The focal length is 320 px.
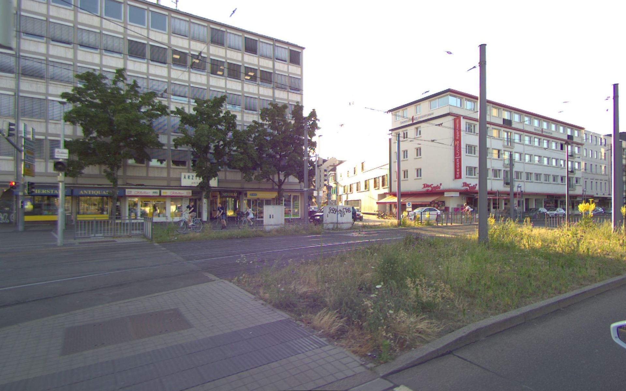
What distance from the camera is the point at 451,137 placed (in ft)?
135

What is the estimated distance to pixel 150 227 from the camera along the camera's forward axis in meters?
13.1

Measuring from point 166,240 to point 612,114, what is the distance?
64.1 ft

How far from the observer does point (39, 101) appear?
25649mm

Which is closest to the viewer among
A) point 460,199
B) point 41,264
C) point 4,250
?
point 41,264

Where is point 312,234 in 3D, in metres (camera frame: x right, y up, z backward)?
(-0.14, -1.80, -16.33)

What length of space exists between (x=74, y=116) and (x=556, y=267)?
29.7 meters

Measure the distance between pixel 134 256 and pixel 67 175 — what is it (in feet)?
76.5

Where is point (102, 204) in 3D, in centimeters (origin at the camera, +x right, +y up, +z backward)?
(-2213, -65, -3335)

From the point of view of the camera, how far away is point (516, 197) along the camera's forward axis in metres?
43.1

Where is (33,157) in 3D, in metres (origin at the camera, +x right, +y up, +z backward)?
(-19.88, 2.72, -22.64)

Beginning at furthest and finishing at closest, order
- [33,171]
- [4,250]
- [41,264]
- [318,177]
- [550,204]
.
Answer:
[550,204]
[33,171]
[318,177]
[4,250]
[41,264]

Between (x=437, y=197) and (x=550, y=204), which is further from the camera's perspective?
(x=550, y=204)

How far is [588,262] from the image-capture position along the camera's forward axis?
7.39m

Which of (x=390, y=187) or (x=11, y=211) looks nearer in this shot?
(x=11, y=211)

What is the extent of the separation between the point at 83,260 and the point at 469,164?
44069mm

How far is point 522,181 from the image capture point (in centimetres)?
5028

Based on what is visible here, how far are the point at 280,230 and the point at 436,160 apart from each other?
104 ft

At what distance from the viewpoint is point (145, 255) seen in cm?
960

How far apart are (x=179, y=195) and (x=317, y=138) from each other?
48.4 ft

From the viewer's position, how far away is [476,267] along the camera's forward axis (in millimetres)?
6402

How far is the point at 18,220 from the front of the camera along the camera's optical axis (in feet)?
81.9

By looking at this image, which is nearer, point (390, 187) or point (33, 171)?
point (33, 171)
